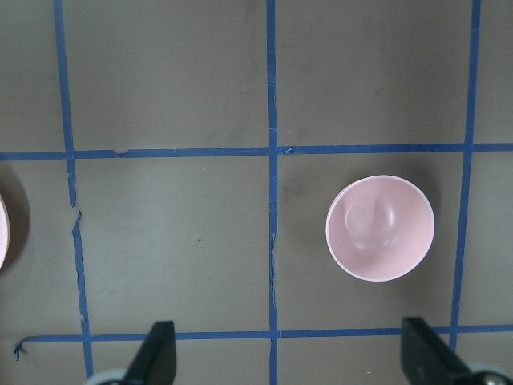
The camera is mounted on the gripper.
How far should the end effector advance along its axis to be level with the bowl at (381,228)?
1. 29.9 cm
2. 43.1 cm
1

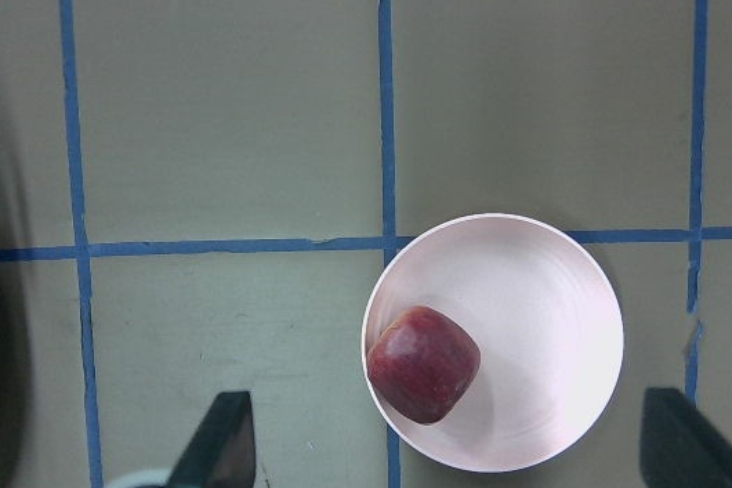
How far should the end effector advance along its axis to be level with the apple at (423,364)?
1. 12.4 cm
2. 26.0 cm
2

